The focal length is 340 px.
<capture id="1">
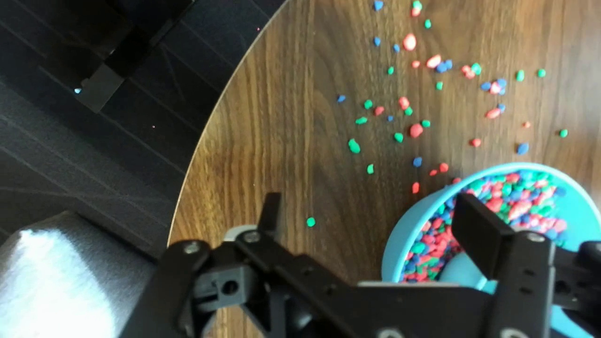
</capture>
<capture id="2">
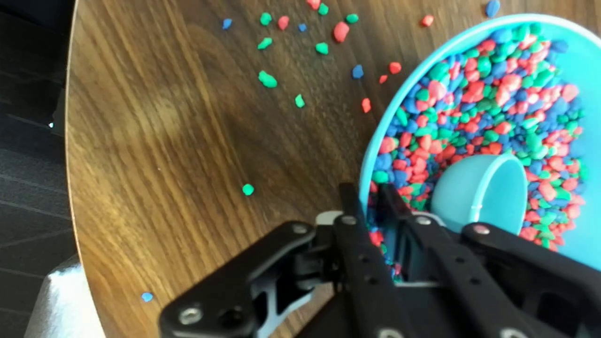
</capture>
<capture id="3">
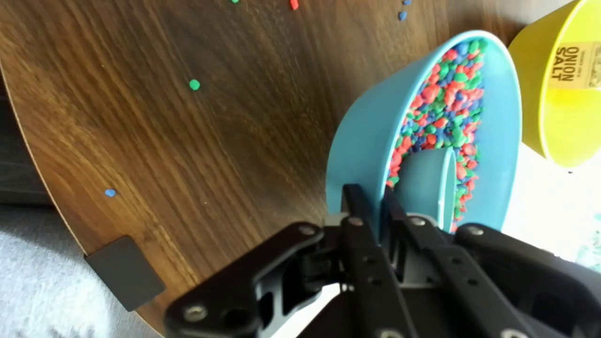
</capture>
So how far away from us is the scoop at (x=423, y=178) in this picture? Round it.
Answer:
21 cm
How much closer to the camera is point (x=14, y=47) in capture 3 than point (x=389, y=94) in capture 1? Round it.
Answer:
9 cm
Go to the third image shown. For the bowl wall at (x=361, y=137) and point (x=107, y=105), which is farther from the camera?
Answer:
point (x=107, y=105)
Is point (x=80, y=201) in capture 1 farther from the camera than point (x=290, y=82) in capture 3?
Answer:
yes
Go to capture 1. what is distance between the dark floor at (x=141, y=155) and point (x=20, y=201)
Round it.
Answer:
38 cm
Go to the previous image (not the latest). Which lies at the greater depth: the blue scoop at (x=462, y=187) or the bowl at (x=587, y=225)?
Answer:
the bowl
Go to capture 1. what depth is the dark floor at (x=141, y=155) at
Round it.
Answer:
113 cm
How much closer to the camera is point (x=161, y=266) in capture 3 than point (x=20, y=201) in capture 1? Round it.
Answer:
82 cm
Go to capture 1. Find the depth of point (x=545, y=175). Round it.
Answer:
22 cm
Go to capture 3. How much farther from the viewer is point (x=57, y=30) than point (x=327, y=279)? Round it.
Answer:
5 cm
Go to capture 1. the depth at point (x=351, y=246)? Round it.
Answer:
26 cm
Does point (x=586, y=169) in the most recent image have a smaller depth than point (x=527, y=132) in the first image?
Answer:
no
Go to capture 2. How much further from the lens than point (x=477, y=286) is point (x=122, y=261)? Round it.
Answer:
11 cm
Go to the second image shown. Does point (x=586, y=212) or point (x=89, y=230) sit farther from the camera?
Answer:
point (x=586, y=212)
